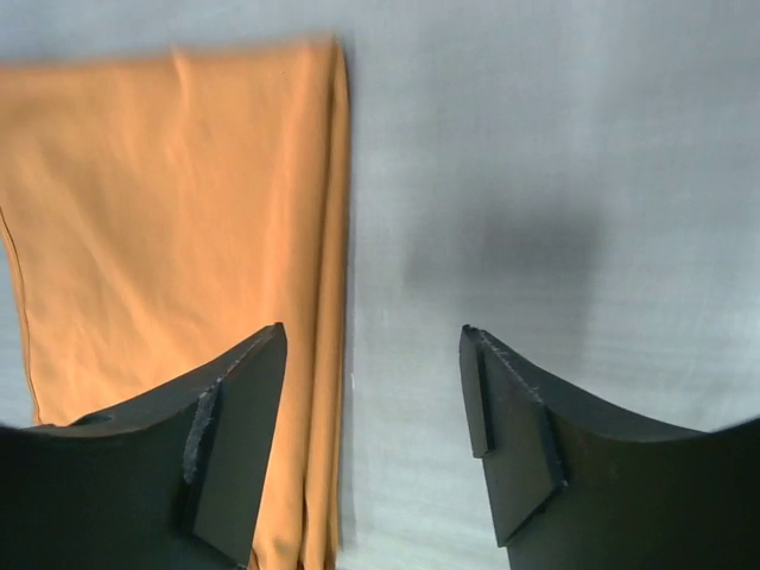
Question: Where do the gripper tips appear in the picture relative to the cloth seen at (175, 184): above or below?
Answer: below

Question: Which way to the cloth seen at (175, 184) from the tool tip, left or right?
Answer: left

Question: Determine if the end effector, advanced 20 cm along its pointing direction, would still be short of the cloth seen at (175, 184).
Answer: no

